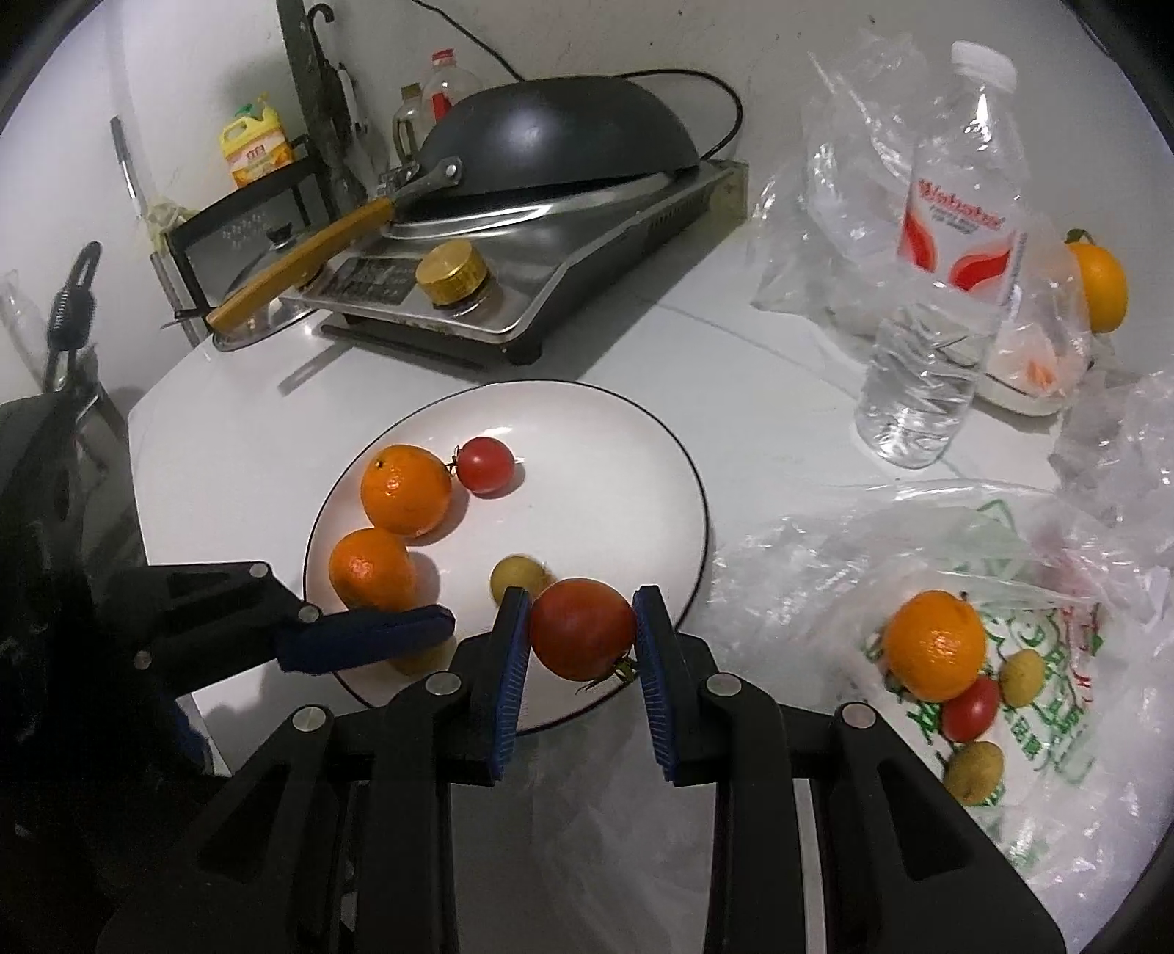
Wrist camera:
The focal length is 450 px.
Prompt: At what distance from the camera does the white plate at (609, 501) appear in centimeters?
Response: 21

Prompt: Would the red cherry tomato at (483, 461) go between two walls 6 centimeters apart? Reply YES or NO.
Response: YES

